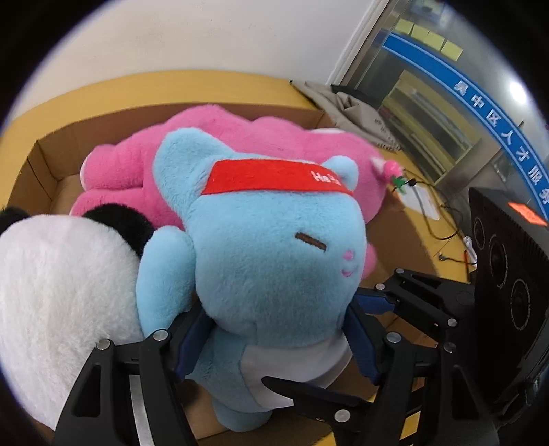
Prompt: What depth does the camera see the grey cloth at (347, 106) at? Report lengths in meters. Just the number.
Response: 0.509

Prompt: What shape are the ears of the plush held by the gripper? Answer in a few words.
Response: Small and rounded

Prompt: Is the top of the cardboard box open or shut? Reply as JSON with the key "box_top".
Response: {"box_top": "open"}

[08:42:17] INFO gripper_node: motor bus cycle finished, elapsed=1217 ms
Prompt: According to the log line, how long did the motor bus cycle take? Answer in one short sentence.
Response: The motor bus cycle took 1217 ms.

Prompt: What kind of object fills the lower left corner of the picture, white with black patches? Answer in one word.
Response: Plush

